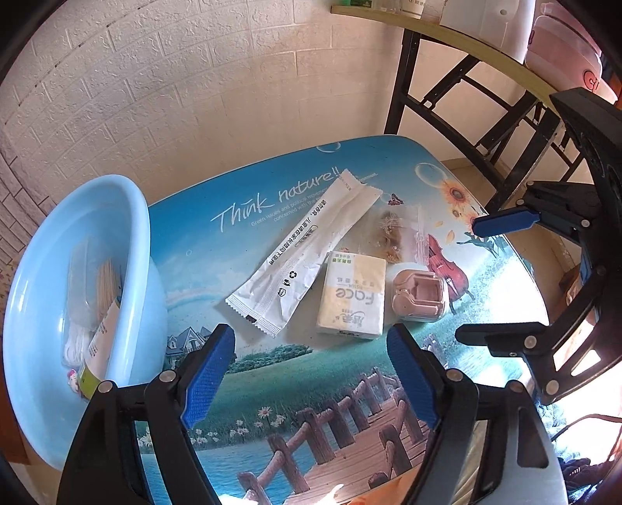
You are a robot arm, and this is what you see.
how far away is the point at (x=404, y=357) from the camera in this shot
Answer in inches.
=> Approx. 3.6 inches.
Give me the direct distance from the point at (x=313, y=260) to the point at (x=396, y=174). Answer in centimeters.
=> Approx. 16.8 centimeters.
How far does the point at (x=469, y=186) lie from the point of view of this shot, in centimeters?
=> Approx. 102.9 centimeters.
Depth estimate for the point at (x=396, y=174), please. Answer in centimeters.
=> Approx. 26.7 centimeters.
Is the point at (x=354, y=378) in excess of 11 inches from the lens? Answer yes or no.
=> No.
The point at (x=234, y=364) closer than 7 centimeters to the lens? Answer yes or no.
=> No.
